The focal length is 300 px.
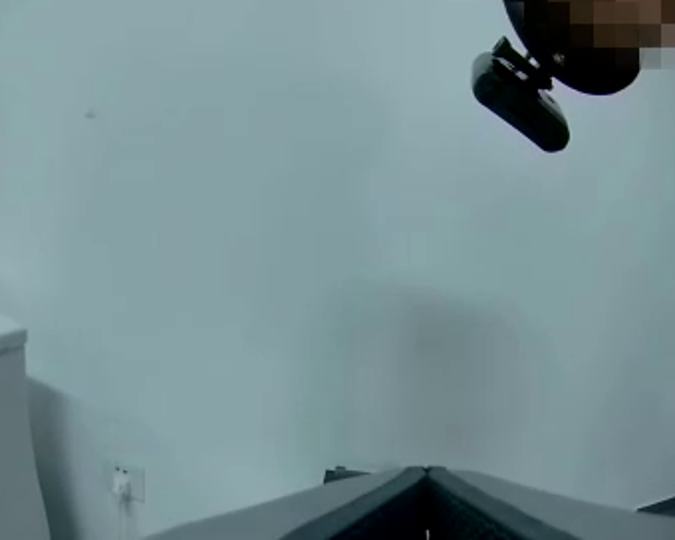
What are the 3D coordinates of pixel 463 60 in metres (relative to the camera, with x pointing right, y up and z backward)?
(0.223, 0.431, -0.519)

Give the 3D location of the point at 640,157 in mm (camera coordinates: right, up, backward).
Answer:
(796, 365, -556)

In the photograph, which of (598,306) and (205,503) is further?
(598,306)

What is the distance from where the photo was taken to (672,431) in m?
0.57

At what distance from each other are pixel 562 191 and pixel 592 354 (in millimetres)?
407

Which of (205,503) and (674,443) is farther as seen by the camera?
(674,443)

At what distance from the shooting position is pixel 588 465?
533 millimetres

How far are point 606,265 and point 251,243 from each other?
0.77 metres

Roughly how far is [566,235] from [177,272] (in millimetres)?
749

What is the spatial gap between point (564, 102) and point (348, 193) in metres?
0.56

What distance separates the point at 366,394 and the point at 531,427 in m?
0.41

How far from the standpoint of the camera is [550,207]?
0.53 meters

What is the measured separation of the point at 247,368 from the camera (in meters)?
0.48

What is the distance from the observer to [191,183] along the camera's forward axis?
482 millimetres

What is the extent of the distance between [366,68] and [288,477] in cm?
75.1

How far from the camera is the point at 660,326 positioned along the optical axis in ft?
1.83

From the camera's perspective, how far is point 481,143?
1.701 ft

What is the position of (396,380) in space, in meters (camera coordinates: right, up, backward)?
(0.100, -0.197, -0.502)

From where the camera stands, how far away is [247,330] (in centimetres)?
48.6

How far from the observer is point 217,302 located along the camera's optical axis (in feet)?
1.59
